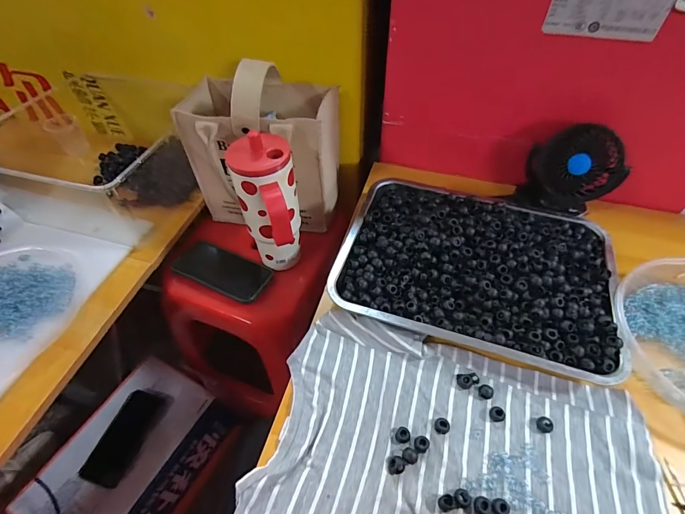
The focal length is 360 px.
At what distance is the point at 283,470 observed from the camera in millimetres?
361

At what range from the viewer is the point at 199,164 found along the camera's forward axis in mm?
607

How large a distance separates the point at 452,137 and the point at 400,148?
0.090 metres

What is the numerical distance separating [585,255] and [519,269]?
0.100 m

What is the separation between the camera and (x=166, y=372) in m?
0.778

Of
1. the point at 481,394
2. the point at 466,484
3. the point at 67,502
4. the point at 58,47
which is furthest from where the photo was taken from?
the point at 58,47

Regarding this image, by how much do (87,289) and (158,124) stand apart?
1.517 feet

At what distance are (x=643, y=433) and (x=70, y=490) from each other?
34.00 inches

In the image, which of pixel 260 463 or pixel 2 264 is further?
pixel 2 264

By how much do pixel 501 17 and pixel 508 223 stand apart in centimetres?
28.0

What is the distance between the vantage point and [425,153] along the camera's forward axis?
0.627 m

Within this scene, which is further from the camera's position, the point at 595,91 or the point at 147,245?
the point at 147,245

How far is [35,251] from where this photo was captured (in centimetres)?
58.6

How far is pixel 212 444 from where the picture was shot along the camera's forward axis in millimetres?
783

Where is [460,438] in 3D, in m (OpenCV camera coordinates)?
(0.124, 0.189, 0.379)

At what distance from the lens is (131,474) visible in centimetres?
66.6

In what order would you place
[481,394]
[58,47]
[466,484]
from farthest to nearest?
[58,47] → [481,394] → [466,484]

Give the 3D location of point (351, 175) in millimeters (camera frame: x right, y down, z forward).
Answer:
(19, -159, 710)

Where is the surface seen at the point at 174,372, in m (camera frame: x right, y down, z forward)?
(-0.358, 0.248, 0.776)

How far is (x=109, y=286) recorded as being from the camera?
1.829 feet

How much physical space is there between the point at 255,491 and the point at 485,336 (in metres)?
0.288

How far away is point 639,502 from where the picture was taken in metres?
0.341
